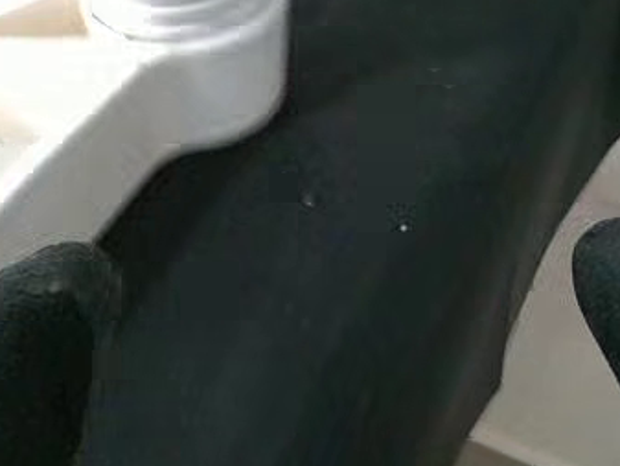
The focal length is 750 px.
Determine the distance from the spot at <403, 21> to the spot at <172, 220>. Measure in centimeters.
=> around 14.0 centimeters
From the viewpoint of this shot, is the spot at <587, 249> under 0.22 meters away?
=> yes
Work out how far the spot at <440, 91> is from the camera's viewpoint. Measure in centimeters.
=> around 28.4 centimeters
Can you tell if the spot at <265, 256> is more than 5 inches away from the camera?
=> yes
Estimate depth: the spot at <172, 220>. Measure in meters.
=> around 0.238 meters
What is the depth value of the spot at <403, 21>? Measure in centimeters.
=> around 31.1 centimeters
